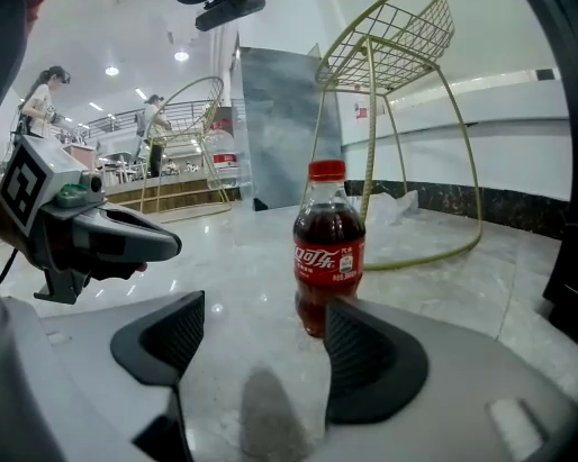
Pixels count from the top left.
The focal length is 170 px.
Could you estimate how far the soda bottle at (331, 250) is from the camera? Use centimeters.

12 cm.

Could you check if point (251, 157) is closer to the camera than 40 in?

Yep.

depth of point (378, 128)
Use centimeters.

63 cm.

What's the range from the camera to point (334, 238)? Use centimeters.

12 cm.

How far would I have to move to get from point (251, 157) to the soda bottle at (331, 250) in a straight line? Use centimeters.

67 cm.

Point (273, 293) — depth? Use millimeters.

219 mm.

